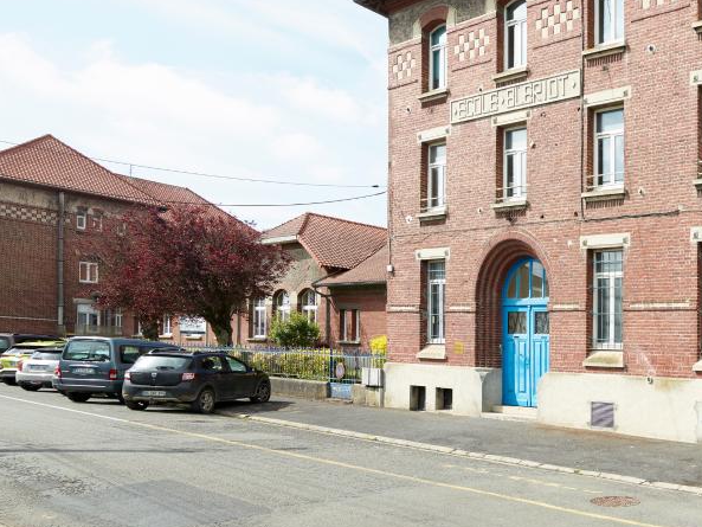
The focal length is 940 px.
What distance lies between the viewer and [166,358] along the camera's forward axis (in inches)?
842

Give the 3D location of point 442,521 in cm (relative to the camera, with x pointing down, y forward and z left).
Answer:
(260, 973, -92)

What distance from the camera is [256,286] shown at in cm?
3050

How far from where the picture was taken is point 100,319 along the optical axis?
51856 millimetres

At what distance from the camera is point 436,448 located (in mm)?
16675

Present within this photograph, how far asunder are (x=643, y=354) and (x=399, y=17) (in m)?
10.6

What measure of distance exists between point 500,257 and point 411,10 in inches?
266

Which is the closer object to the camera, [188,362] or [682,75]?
[682,75]

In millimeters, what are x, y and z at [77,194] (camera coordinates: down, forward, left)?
(-3688, 50452, 14620)

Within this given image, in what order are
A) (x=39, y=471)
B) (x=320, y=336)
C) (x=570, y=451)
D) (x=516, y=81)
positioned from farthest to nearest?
(x=320, y=336) → (x=516, y=81) → (x=570, y=451) → (x=39, y=471)

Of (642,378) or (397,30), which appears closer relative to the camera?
(642,378)

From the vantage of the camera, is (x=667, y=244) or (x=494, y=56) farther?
(x=494, y=56)

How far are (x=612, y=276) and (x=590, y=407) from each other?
2.61 meters

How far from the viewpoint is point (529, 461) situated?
1514 centimetres

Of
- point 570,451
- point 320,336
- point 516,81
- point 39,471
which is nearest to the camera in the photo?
point 39,471

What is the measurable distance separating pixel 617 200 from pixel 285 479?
31.4ft

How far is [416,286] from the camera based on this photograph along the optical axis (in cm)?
2264

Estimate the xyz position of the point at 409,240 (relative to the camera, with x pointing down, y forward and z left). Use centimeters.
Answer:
(-55, 2291, -141)

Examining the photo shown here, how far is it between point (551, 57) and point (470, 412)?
7.92 metres

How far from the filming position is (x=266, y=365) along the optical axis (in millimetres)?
27294

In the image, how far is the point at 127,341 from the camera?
80.0 feet

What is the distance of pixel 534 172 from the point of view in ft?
65.7

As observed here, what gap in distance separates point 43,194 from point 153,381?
31.1m
